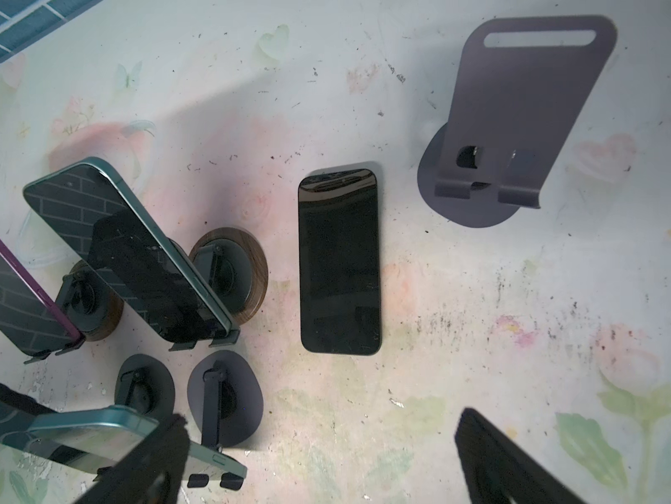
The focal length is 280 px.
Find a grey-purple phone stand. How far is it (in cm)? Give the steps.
Position in the image: (522, 90)
Edge pixels: (455, 84), (566, 137)
Size in pixels = √((566 − 455)² + (137 − 84)²) = 123 px
True size ≈ 6.3 cm
Distance = focal length × true size / size in pixels = 280 × 6.3 / 123 = 14.3 cm
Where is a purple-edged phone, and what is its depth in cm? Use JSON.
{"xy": [35, 329], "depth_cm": 27.7}
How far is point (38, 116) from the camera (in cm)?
39.3
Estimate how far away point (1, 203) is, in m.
0.407
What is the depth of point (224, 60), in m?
0.305
